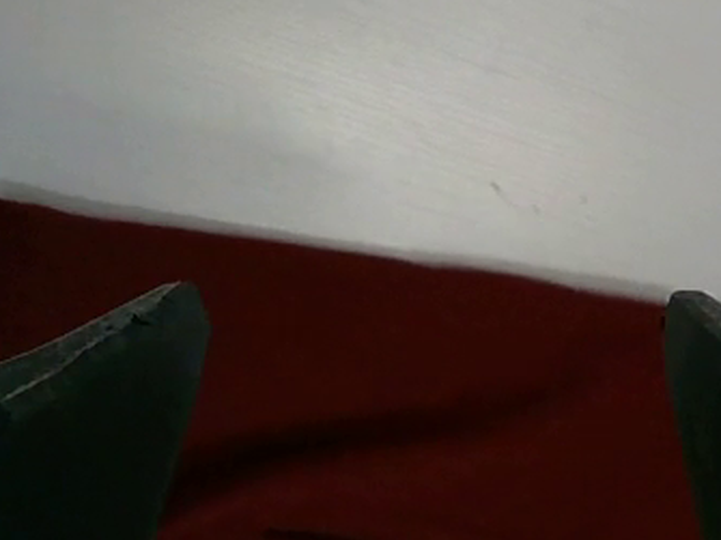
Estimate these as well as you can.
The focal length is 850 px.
I want to know how far the maroon cloth at column 429, row 517 is from the camera. Measure in millimetres. -> Looks like 324 mm.
